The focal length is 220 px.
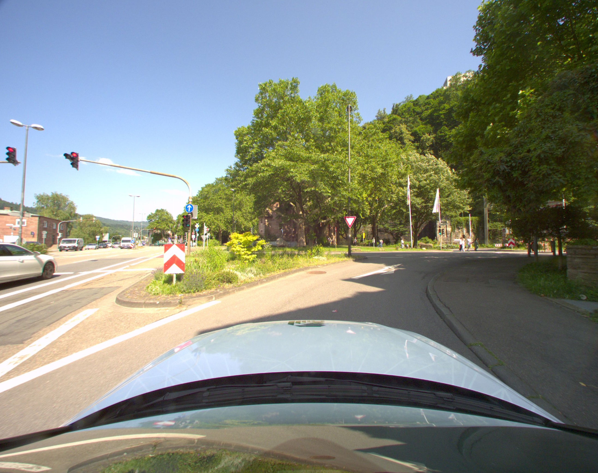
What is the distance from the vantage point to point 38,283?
802 cm

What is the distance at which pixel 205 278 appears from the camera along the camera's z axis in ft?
20.5

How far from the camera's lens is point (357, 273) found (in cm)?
893

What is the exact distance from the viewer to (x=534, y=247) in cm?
1286

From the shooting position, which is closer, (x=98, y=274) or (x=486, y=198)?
(x=486, y=198)

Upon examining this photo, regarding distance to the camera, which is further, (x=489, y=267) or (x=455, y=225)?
(x=455, y=225)

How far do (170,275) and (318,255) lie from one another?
8143mm

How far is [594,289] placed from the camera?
4534 mm

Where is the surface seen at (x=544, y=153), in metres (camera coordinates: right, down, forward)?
(5.39, -1.78, 4.99)

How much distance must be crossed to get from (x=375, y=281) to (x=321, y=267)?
3782mm

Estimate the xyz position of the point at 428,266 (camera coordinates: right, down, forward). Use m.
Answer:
(5.93, 1.47, 10.62)

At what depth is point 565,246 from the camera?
490 centimetres

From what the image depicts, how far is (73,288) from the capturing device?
706cm

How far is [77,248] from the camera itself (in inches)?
1517

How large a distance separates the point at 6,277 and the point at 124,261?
9.54m

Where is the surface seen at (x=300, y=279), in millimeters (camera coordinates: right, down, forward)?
(-94, 1585, 8133)

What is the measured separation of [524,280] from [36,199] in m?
93.1

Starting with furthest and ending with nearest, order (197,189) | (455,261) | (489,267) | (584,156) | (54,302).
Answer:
(197,189) > (455,261) > (489,267) > (54,302) > (584,156)

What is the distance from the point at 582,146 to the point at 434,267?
6.52 metres

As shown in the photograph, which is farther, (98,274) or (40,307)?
(98,274)

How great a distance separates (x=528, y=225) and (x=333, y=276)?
649cm

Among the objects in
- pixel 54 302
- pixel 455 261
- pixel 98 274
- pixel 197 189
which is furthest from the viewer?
pixel 197 189

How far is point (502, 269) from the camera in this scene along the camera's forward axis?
819 cm
